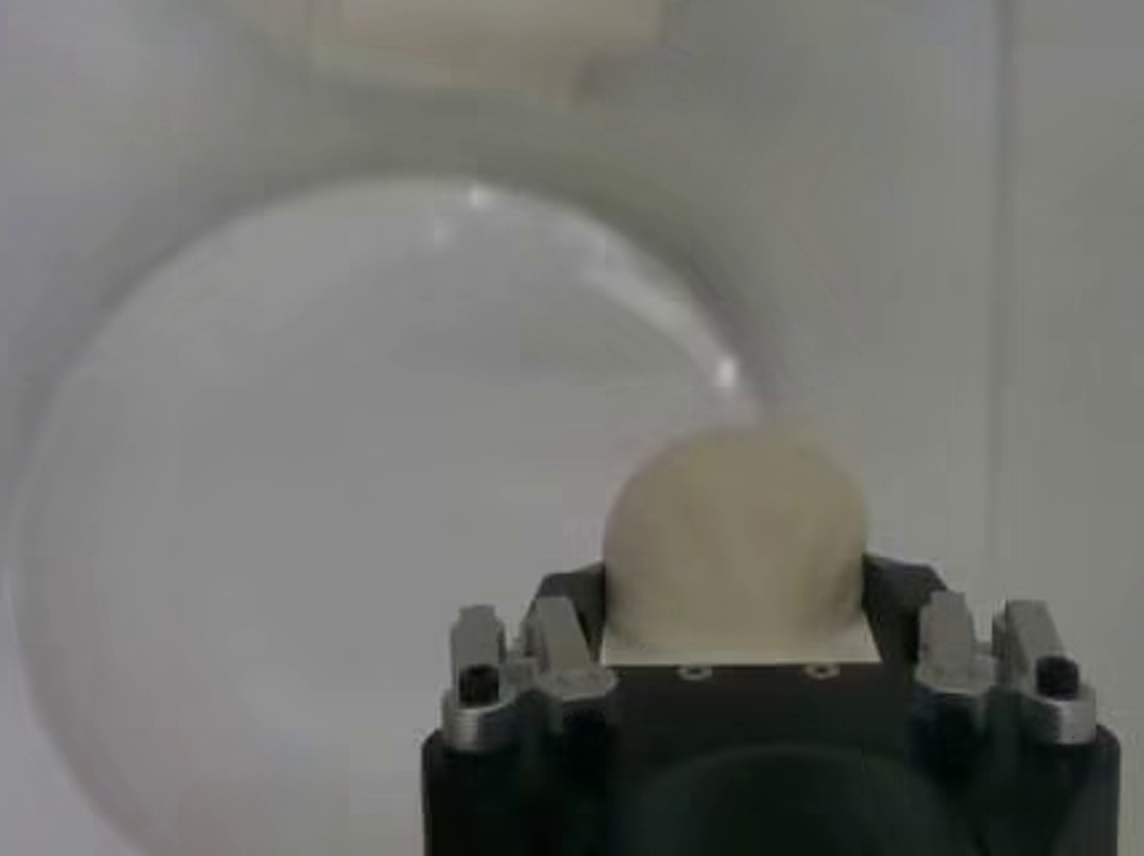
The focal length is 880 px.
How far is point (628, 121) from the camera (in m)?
0.440
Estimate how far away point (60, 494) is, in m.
0.337
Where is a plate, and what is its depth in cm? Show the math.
Pixel: (321, 516)
Endpoints: (101, 805), (552, 203)
Apparent span = √((552 - 101)² + (805 - 203)²) = 752 px
Physical span ≈ 30.6 cm
Distance = focal length · physical span / apparent span = 880 · 30.6 / 752 = 35.8 cm
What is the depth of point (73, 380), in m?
0.340
